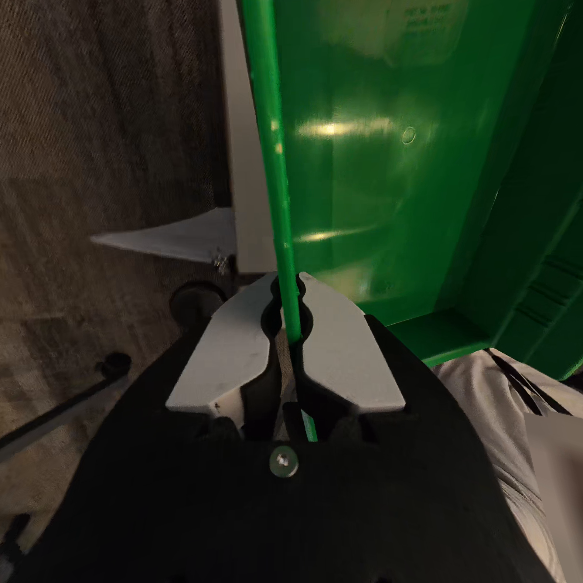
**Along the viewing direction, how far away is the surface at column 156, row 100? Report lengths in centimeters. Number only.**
77

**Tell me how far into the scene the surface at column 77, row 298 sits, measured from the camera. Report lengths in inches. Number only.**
38

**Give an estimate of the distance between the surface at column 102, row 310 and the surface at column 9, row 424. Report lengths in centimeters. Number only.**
74

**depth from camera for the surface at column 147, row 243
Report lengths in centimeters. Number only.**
47

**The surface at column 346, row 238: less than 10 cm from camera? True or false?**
False

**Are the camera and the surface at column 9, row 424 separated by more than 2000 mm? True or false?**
False

